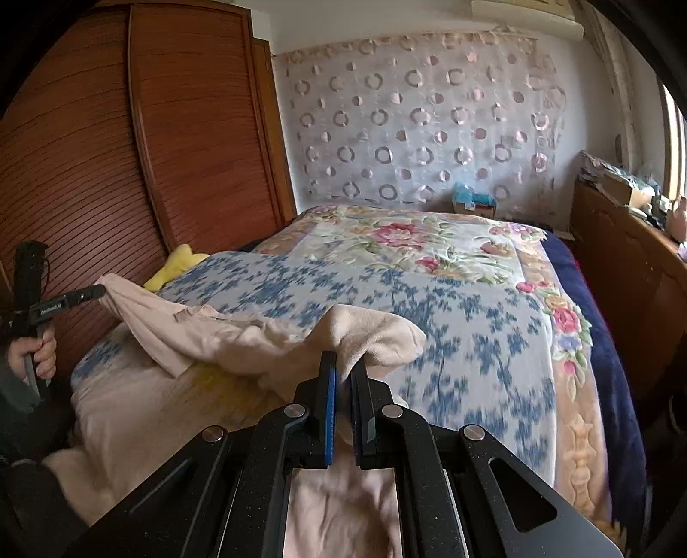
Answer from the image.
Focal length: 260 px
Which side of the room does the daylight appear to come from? The daylight appears to come from the window on the right.
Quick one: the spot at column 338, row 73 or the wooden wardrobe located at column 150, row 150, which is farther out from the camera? The spot at column 338, row 73 is further.
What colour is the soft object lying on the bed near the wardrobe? It is yellow.
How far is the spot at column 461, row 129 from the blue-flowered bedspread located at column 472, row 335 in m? That's roughly 1.922 meters.
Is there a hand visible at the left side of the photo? Yes, a hand holding a black device is visible at the left edge.
